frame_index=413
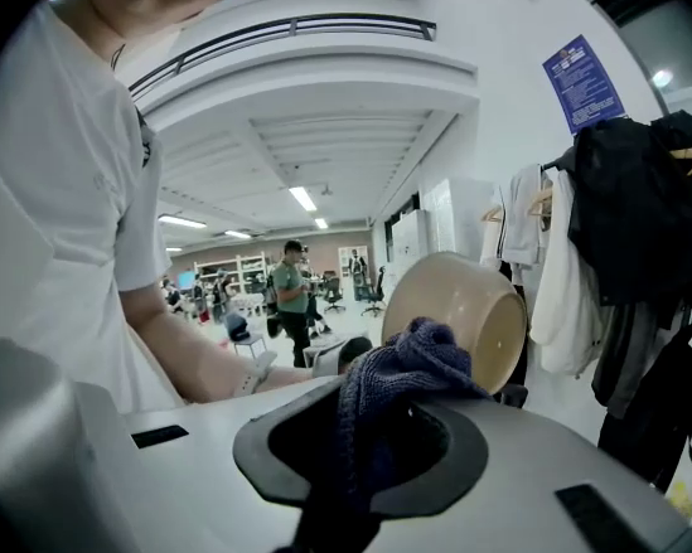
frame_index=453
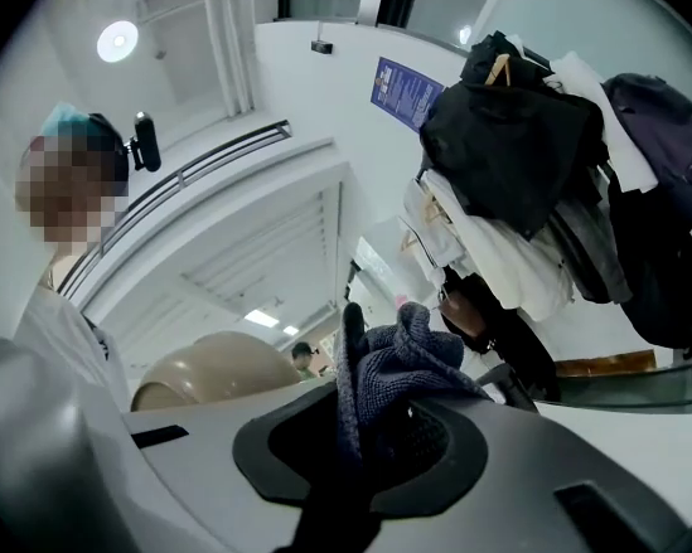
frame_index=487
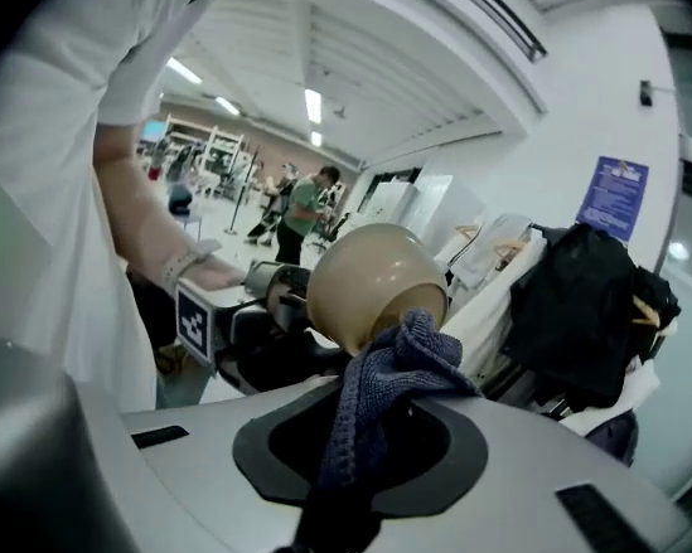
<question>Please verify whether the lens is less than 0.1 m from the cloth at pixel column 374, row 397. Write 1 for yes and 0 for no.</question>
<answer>1</answer>
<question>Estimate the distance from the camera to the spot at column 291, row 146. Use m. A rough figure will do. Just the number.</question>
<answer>4.1</answer>
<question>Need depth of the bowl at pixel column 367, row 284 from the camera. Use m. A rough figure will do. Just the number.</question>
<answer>0.1</answer>
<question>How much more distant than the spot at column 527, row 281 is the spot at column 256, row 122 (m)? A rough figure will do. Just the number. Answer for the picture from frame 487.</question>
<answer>3.2</answer>
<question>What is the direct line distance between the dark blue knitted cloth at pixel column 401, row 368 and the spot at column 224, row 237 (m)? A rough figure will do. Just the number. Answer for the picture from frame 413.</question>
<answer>5.9</answer>
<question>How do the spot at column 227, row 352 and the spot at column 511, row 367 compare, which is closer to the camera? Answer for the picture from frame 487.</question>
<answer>spot at column 227, row 352</answer>
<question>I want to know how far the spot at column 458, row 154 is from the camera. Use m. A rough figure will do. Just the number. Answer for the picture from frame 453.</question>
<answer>0.5</answer>
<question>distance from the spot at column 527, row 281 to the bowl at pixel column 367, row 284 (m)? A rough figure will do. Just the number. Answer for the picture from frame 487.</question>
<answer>0.7</answer>
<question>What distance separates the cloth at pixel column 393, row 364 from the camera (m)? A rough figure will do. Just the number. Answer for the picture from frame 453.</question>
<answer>0.1</answer>
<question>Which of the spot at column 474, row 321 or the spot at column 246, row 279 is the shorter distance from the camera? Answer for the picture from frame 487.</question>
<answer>spot at column 246, row 279</answer>
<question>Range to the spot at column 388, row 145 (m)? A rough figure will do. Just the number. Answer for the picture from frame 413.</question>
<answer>2.2</answer>
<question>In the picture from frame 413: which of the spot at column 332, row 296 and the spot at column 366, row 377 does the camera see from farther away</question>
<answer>spot at column 332, row 296</answer>
